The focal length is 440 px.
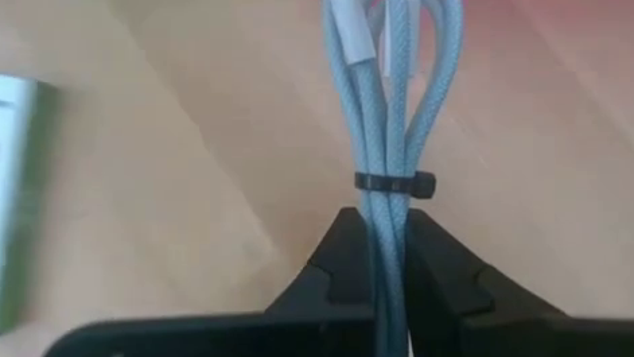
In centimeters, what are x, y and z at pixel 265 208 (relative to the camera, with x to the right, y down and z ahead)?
(-2.1, 1.2, 18.8)

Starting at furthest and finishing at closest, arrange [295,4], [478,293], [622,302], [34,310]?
[34,310], [295,4], [622,302], [478,293]

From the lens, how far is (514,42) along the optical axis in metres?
0.169

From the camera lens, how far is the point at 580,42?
0.164 metres

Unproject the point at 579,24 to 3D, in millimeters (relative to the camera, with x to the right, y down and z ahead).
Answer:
(104, -61, 164)

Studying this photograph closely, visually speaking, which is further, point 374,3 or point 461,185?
point 461,185

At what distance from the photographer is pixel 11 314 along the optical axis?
0.210m

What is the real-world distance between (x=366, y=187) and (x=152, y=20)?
0.510 feet

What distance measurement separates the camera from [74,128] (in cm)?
20.7

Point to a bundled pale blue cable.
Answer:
(386, 55)

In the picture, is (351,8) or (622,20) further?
(622,20)

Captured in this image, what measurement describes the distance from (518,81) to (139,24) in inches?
6.66

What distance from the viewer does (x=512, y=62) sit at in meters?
0.169

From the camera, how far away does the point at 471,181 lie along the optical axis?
0.563 feet

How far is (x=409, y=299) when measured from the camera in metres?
0.085

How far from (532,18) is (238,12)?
124 millimetres

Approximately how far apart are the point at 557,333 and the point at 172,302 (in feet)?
0.601

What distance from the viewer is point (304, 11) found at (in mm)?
187
